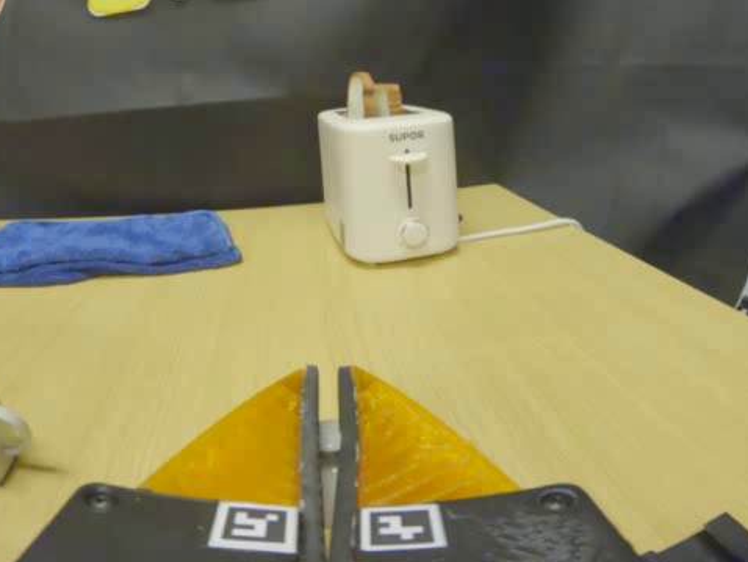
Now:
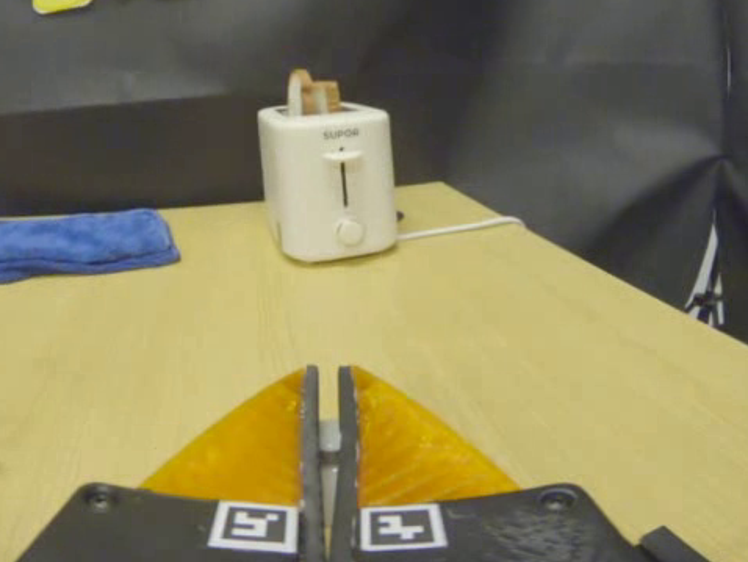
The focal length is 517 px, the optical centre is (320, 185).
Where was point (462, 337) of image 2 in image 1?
[527, 338]
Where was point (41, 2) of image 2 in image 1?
[96, 5]
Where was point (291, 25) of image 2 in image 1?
[350, 28]
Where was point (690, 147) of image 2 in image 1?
[743, 149]
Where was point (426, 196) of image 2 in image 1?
[484, 198]
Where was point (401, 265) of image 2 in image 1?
[462, 266]
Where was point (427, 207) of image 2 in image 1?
[486, 209]
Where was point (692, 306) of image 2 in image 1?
[742, 306]
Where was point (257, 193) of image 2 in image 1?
[317, 195]
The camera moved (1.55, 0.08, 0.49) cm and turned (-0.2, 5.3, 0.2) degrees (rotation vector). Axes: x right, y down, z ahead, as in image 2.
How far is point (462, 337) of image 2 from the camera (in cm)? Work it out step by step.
Match in image 1: (527, 338)
Lens distortion: too large to triangulate
Depth by eye ≈ 33.1 cm
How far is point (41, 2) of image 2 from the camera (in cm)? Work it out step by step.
Match in image 1: (96, 5)
Lens distortion: too large to triangulate
Depth by eye ≈ 65.0 cm
